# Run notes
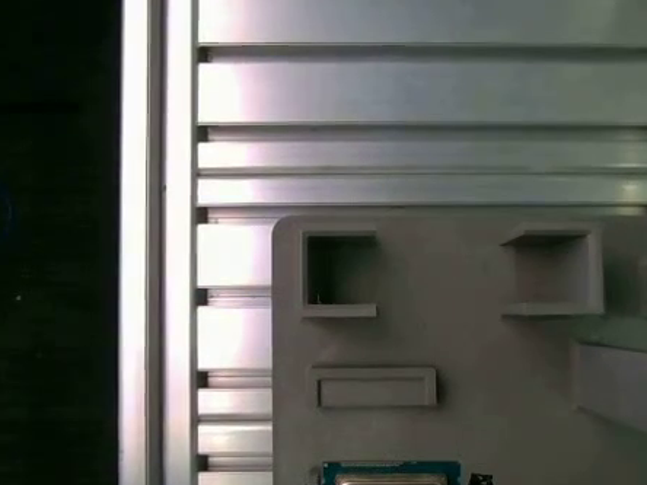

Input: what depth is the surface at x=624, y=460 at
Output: ~25.9cm
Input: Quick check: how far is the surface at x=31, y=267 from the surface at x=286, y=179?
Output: ~103.4cm
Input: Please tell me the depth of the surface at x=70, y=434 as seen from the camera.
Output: ~112.1cm
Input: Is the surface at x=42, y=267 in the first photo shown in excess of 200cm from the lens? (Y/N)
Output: N
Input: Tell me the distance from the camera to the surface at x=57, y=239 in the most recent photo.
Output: ~116.1cm
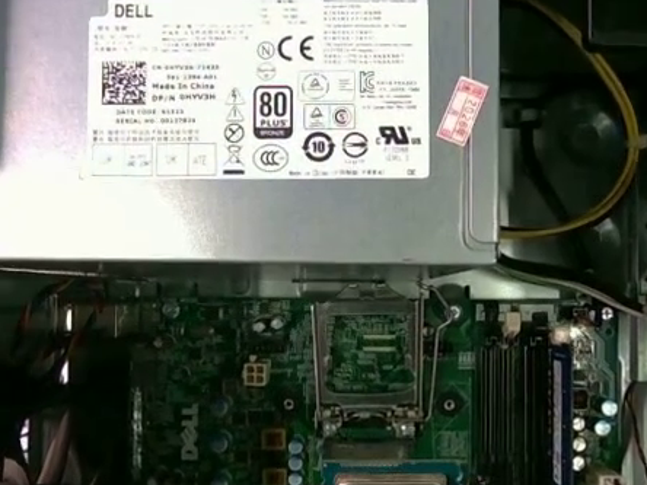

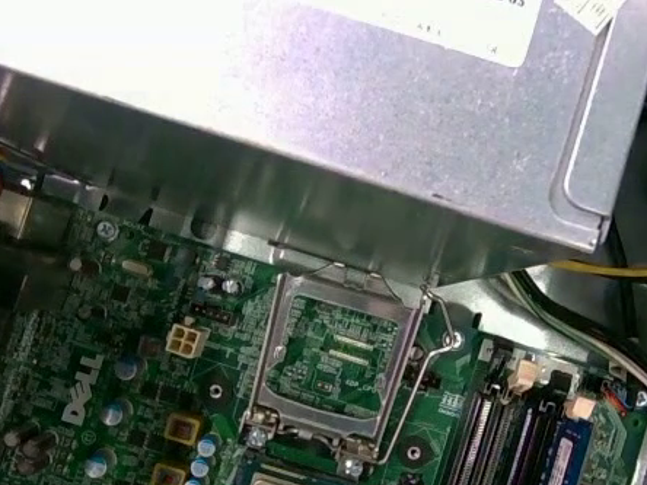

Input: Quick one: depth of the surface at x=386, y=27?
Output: ~7.3cm
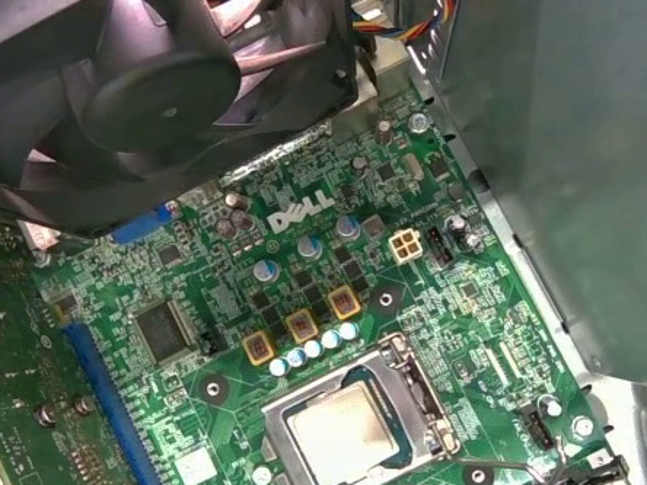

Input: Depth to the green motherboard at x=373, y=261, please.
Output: ~22.4cm
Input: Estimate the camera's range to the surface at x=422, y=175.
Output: ~22.6cm
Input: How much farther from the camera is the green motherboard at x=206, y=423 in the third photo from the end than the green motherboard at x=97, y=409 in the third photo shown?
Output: 6.0cm
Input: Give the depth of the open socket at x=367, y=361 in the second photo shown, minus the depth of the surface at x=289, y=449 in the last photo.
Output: 5.4cm
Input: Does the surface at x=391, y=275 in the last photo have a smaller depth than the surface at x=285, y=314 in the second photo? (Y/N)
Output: Y
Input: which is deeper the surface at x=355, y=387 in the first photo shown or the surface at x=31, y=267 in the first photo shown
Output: the surface at x=31, y=267 in the first photo shown
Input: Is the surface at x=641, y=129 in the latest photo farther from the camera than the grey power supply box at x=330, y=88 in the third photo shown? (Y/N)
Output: Y
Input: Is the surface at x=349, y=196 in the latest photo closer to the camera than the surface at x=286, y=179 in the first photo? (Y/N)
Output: Y
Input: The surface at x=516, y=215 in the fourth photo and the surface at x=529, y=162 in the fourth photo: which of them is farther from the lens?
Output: the surface at x=516, y=215 in the fourth photo
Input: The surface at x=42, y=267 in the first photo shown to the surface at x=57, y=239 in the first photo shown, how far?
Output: ~6.1cm
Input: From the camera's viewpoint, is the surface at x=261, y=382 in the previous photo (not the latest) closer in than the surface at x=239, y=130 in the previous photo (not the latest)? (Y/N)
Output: N
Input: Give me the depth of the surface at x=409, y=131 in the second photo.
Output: ~13.2cm
